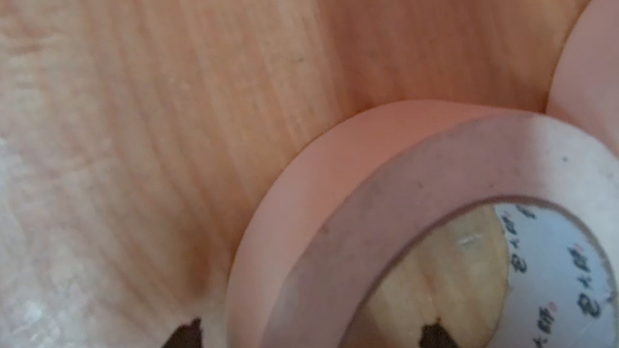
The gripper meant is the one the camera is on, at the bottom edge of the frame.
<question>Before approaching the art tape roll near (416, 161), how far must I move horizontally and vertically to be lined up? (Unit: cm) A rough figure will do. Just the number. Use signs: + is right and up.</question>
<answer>+2, +4</answer>
